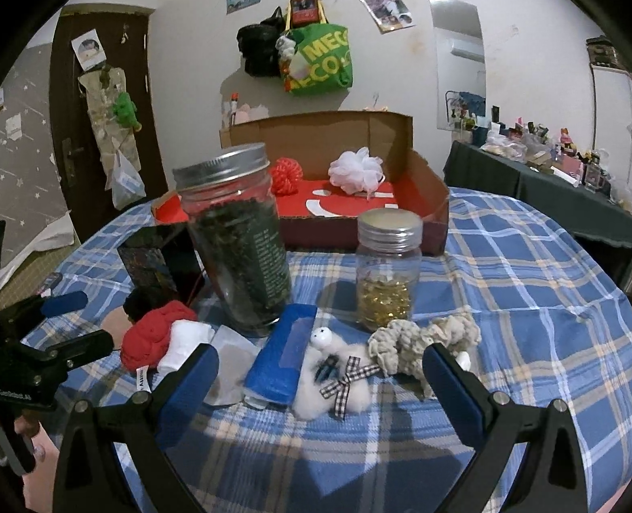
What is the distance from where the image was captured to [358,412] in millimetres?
118

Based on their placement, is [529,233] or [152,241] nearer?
[152,241]

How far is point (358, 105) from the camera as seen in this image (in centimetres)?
111.0

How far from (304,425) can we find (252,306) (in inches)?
3.24

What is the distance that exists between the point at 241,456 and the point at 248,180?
149mm

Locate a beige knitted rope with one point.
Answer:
(424, 337)

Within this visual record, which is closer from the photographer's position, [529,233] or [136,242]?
[136,242]

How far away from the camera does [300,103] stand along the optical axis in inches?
45.00

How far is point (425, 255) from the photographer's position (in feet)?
0.80

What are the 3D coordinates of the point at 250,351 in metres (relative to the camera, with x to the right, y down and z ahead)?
(-0.045, 0.064, 0.156)

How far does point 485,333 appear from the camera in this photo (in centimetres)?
14.8

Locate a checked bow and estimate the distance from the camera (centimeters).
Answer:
(339, 381), 12.6 centimeters

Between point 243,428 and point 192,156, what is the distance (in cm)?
167.8

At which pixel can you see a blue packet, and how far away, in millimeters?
(283,357), 130 millimeters

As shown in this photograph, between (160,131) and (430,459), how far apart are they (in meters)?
1.93

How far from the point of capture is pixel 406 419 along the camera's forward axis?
110 millimetres

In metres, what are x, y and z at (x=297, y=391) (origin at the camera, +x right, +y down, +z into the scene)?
(-0.011, 0.076, 0.126)

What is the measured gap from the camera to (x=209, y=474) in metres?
0.09

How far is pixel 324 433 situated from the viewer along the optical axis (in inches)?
4.30

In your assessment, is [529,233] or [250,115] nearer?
[529,233]
